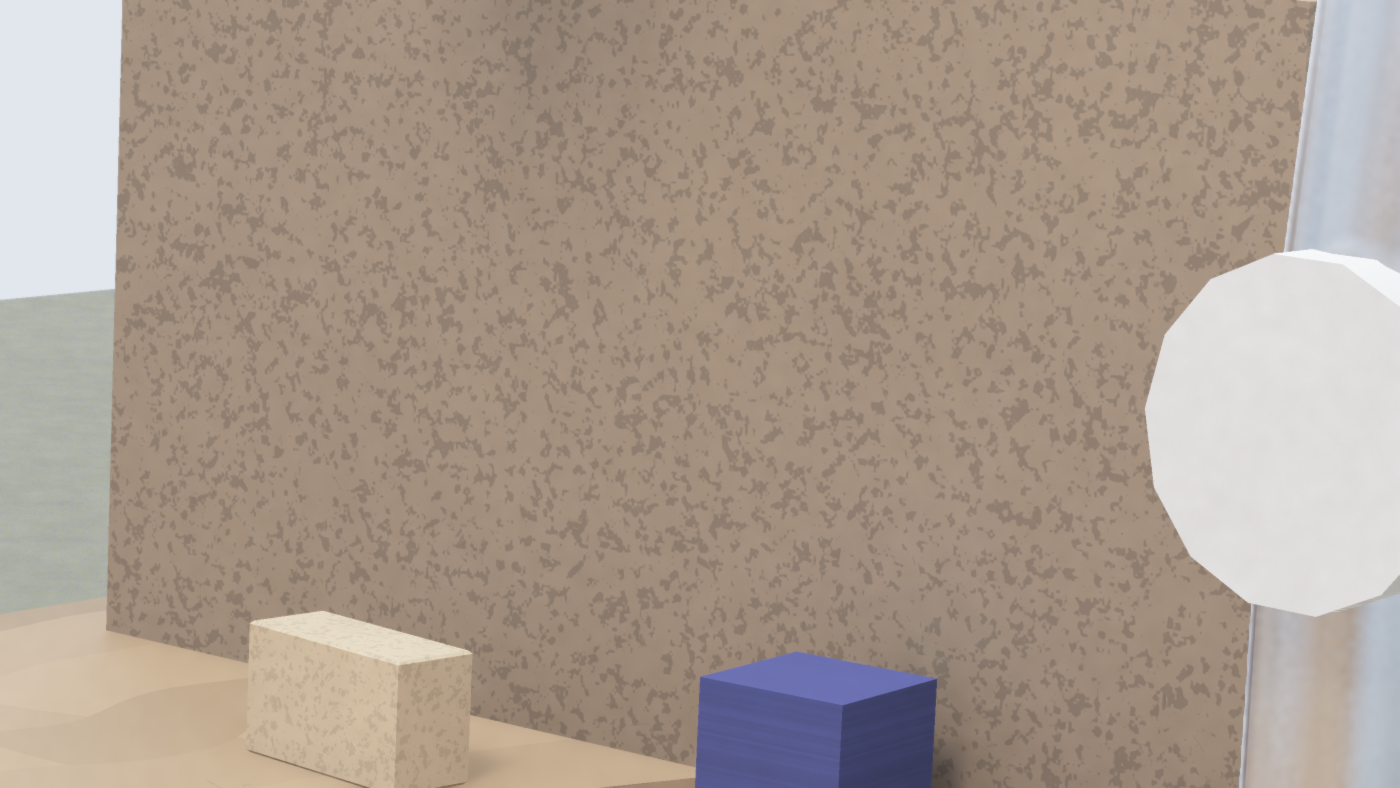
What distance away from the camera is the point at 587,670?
123.8 centimetres

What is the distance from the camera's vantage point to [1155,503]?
3.669 ft

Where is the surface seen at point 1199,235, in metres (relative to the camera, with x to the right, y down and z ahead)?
(0.122, -0.039, 1.103)

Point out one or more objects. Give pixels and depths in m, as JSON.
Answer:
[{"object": "box", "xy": [358, 701], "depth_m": 1.178}]

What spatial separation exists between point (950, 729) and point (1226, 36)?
0.197 meters

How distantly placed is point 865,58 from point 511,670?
0.211m

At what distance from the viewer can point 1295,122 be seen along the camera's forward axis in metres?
1.083

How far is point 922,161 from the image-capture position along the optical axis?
115.2 cm

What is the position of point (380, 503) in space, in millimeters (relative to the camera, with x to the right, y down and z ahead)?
(-90, 31, 1280)

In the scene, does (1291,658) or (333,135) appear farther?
(333,135)

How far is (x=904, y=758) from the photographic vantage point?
3.718 feet

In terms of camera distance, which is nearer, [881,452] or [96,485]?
[881,452]

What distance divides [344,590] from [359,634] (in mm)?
97

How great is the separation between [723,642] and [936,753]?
0.240 ft

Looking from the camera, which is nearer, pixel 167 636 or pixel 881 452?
pixel 881 452

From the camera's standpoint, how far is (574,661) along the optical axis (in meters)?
1.241

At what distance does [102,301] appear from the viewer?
682.6cm

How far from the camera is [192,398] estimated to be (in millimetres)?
1323
